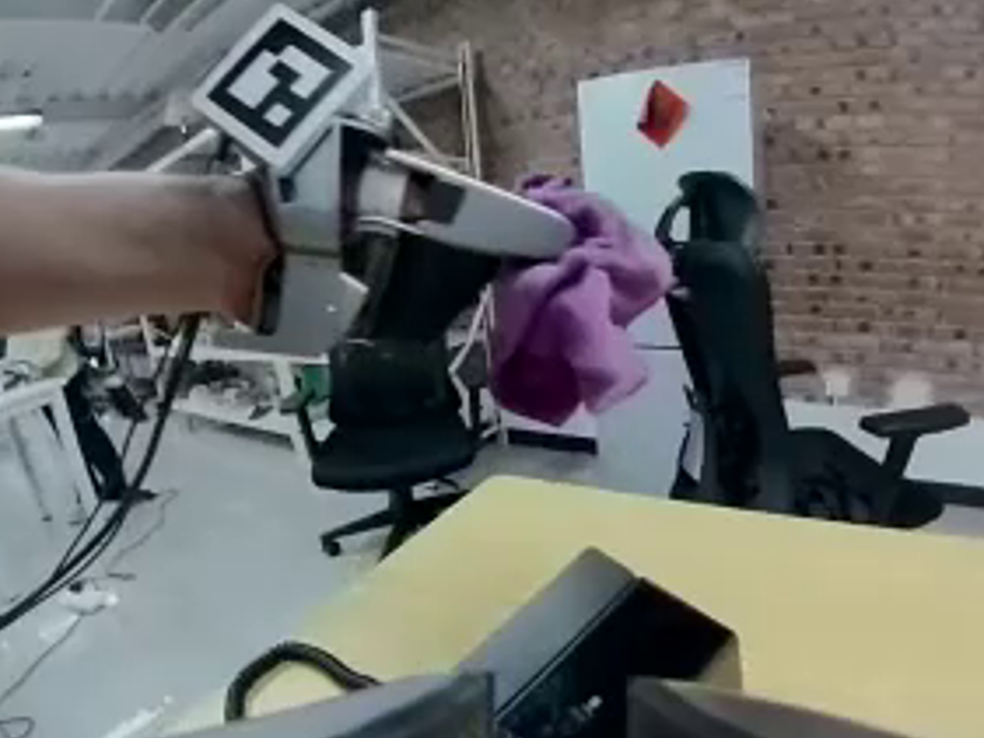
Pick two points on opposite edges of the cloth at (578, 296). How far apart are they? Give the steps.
Real size ≈ 11.7 cm
Endpoints: (548, 420), (603, 200)
Size in pixels = √((603 - 548)² + (420 - 200)²) = 227 px
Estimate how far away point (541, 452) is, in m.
2.601
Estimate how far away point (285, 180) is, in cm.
20.1
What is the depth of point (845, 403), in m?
1.927
